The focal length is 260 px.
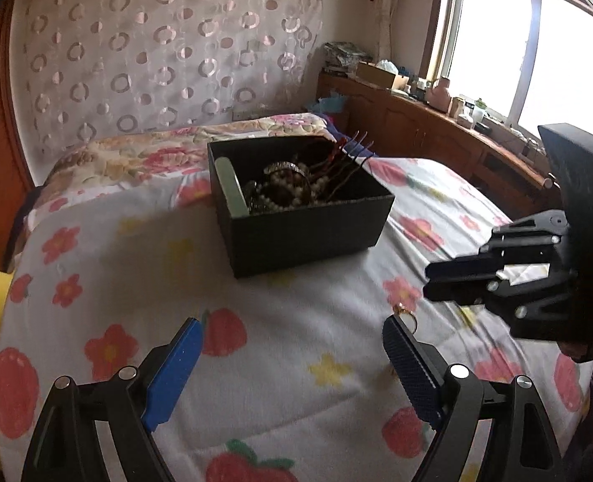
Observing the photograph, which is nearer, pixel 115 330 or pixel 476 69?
pixel 115 330

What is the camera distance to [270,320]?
16.3 cm

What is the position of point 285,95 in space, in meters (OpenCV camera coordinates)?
(-0.091, -1.200, 1.881)

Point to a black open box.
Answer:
(294, 217)

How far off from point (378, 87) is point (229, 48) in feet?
3.60

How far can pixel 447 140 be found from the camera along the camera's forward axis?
1.17 m

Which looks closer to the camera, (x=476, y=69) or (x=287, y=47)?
(x=476, y=69)

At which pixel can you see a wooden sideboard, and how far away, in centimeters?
(440, 134), 119.9 centimeters

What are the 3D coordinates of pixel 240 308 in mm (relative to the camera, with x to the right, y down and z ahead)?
(-38, 45, 167)

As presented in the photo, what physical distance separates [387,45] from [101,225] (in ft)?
7.40

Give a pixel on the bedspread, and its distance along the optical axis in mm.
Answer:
[273, 405], 122 mm

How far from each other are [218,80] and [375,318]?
197.9 cm

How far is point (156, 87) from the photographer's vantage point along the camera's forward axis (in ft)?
4.49

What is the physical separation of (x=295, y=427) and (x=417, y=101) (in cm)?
182.5

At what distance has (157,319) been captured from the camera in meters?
0.15

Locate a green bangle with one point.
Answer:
(234,188)

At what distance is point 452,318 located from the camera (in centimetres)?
17.7

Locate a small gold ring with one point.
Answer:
(405, 313)

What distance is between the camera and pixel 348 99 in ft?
5.65

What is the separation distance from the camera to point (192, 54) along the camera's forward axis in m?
1.34

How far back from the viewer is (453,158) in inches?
46.27

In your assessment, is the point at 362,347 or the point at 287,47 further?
the point at 287,47
